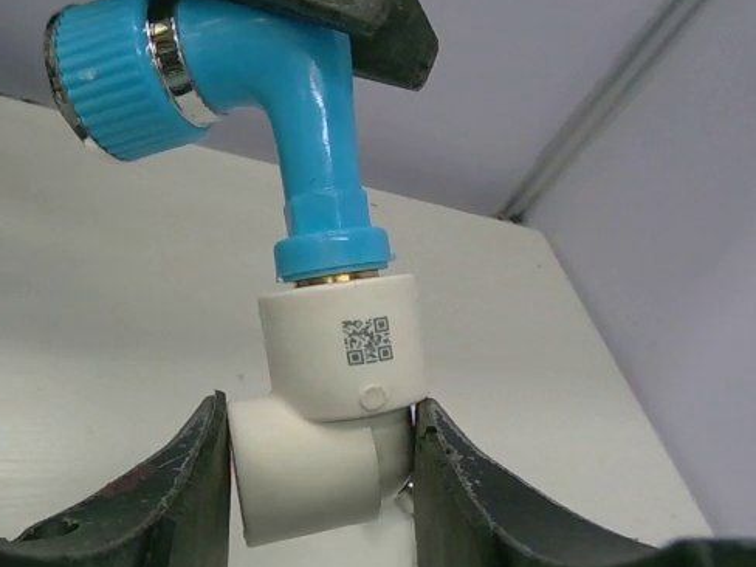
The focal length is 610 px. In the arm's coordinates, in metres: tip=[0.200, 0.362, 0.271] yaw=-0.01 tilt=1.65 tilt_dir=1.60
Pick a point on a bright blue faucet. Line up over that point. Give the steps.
Bright blue faucet: pixel (149, 64)
Where the gripper would land: (331, 414)
Error right in the picture ≈ -0.066 m
Error up in the picture ≈ 0.046 m
Picture right, in the arm's axes = (cos(yaw), sin(yaw)) = (cos(-0.01), sin(-0.01)) = (1.000, -0.010)
Picture up, in the arm's axes = (-sin(yaw), cos(yaw)) = (0.010, 1.000)
Move = error right × picture right + error up × picture up = -0.066 × (1.000, -0.010) + 0.046 × (0.010, 1.000) = (-0.066, 0.047) m
Goal = tip + move = (0.200, 0.362) + (-0.066, 0.047) = (0.134, 0.409) m
Distance to move = √((-0.066)² + 0.047²) = 0.081 m
Lined up already (within 0.02 m)? 0.081 ≥ 0.02, so no
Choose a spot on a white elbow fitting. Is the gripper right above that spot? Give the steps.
White elbow fitting: pixel (324, 443)
Where the gripper would land: (331, 414)
Error right in the picture ≈ -0.004 m
Error up in the picture ≈ -0.012 m
Picture right, in the arm's axes = (cos(yaw), sin(yaw)) = (cos(-0.01), sin(-0.01)) = (1.000, -0.010)
Picture up, in the arm's axes = (-sin(yaw), cos(yaw)) = (0.010, 1.000)
Move = error right × picture right + error up × picture up = -0.004 × (1.000, -0.010) + (-0.012) × (0.010, 1.000) = (-0.004, -0.012) m
Goal = tip + move = (0.200, 0.362) + (-0.004, -0.012) = (0.196, 0.350) m
Distance to move = √((-0.004)² + (-0.012)²) = 0.013 m
Lined up (within 0.02 m)? 0.013 < 0.02, so yes
